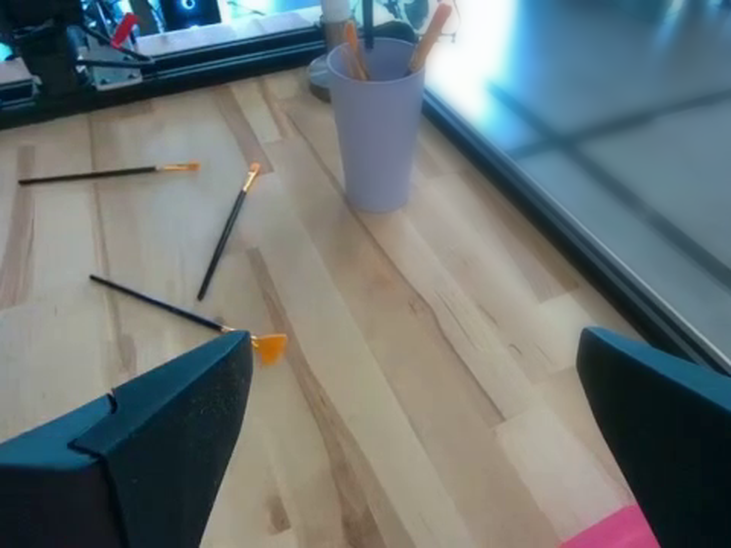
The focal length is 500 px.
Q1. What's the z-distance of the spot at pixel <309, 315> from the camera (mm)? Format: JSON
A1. {"value_mm": 375}

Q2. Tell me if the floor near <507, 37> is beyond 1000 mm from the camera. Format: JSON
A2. {"value": true}

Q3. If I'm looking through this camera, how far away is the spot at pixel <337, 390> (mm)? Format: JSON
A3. {"value_mm": 333}

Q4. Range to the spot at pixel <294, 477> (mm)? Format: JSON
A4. {"value_mm": 296}

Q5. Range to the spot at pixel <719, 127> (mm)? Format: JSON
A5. {"value_mm": 2055}

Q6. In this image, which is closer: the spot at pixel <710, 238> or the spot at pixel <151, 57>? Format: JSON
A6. {"value": "spot at pixel <151, 57>"}

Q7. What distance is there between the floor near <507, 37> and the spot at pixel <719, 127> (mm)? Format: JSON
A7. {"value_mm": 1189}

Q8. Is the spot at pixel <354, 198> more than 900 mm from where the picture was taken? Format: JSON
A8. {"value": false}

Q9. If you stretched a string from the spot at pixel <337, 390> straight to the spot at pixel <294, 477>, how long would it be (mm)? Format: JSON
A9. {"value_mm": 61}

